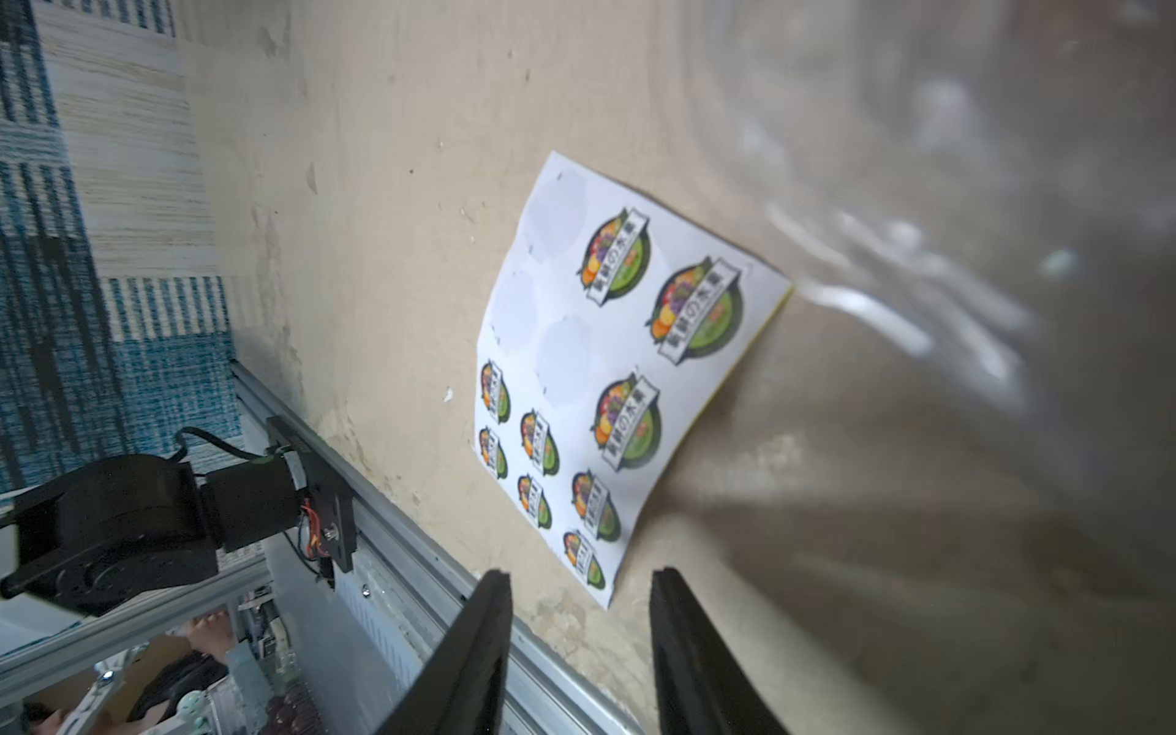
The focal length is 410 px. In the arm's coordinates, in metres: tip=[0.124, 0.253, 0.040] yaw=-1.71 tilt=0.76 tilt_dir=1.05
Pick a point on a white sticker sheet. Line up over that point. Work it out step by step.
White sticker sheet: pixel (631, 307)
Where the gripper would land: (659, 535)
Gap right in the picture: about -0.006 m
Gap up in the picture: about 0.062 m
Picture right, in the arm's axes = (cos(yaw), sin(yaw)) = (cos(-1.71), sin(-1.71)) = (-0.139, -0.990)
Picture up, in the arm's axes = (-sin(yaw), cos(yaw)) = (0.990, -0.139)
Move = gap right * picture right + gap up * picture up = -0.006 * (-0.139, -0.990) + 0.062 * (0.990, -0.139) = (0.062, -0.003) m
Goal = tip + move = (0.124, 0.253) + (0.062, -0.003) = (0.186, 0.250) m
Length of the move = sqrt(0.062^2 + (-0.003)^2) = 0.062 m
Already lined up (within 0.02 m)? 0.062 >= 0.02, so no
